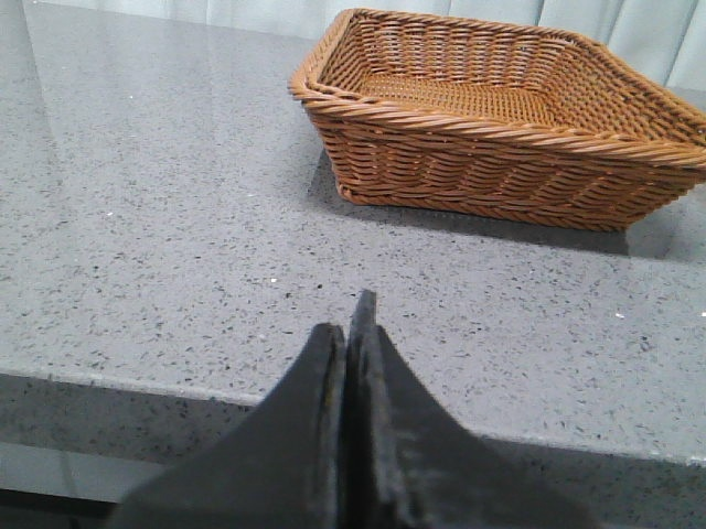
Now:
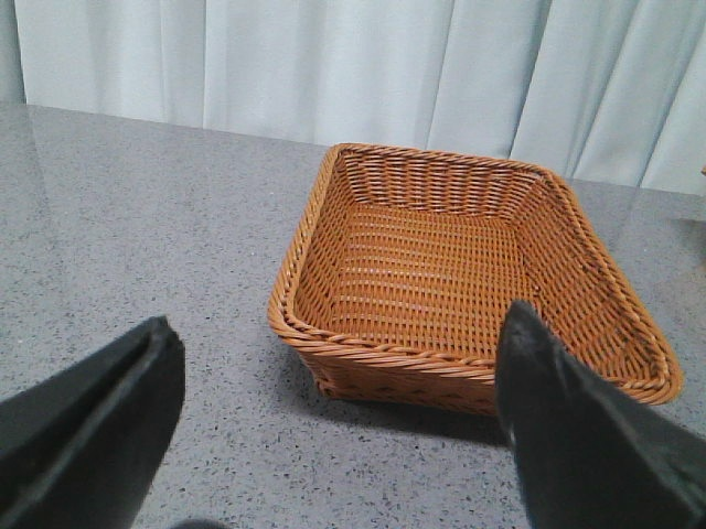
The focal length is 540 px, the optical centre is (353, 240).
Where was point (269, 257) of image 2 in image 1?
[282, 109]
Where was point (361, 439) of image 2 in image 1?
[392, 233]
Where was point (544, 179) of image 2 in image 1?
[574, 42]
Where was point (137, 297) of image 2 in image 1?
[141, 126]
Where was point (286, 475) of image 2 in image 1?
[312, 253]
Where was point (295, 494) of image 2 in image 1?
[323, 266]
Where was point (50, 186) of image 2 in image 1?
[46, 51]
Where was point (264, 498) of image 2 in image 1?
[289, 268]
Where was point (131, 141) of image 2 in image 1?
[131, 28]
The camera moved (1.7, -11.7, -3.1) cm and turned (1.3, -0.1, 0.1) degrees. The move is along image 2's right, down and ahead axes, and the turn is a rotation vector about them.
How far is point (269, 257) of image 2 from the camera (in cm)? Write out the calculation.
Match in image 1: (282, 109)
Lens distortion: small
With the camera's turn undone = (282, 109) rotated by (-1.3, 0.1, -0.1) degrees = (283, 122)
Parallax in y = 122 - 257 = -135 px
Pixels from centre = 122 - 240 = -118 px
Depth = (focal length * move down - pixels from centre * move ahead) / parallax = (540 * (-11.7) - (-118) * (-3.1)) / (-135) = (-6318 - 365.8) / (-135) = -6683.8 / (-135) = 49.5 cm
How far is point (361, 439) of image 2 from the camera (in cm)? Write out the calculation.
Match in image 1: (392, 233)
Lens distortion: small
With the camera's turn undone = (392, 233) rotated by (-1.3, 0.1, -0.1) degrees = (393, 245)
Parallax in y = 245 - 439 = -194 px
Pixels from centre = 245 - 240 = 5 px
Depth = (focal length * move down - pixels from centre * move ahead) / parallax = (540 * (-11.7) - 5 * (-3.1)) / (-194) = (-6318 - (-15.5)) / (-194) = -6302.5 / (-194) = 32.5 cm
